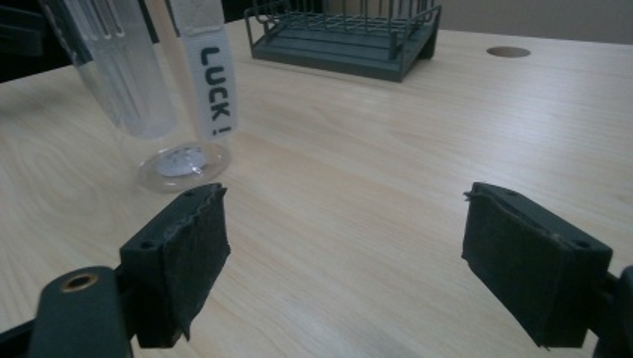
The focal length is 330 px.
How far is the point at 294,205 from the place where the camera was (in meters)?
0.20

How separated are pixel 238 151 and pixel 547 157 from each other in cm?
22.4

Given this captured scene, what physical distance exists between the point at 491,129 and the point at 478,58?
7.25 inches

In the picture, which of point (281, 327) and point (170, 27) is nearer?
point (281, 327)

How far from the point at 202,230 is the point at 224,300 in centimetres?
8.8

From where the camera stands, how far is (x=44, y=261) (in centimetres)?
18.1

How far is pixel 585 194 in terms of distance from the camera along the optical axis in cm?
18.7

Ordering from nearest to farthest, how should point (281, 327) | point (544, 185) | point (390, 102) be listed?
point (281, 327) → point (544, 185) → point (390, 102)

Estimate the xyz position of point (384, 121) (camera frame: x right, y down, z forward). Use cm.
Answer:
(6.0, -5.1, 28.0)

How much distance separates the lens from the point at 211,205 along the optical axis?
8.3 centimetres

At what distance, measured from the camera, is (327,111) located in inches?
12.03

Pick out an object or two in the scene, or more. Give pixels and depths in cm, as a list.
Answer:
- basket (344, 35): 40.4 cm
- cup (141, 82): 19.1 cm

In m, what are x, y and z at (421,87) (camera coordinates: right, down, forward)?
(0.109, -0.095, 0.330)

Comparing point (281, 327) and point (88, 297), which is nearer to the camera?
point (88, 297)

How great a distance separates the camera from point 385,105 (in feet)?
1.00

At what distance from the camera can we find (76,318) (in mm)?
50

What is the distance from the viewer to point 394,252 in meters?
0.17

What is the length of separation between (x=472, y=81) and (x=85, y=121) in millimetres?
398
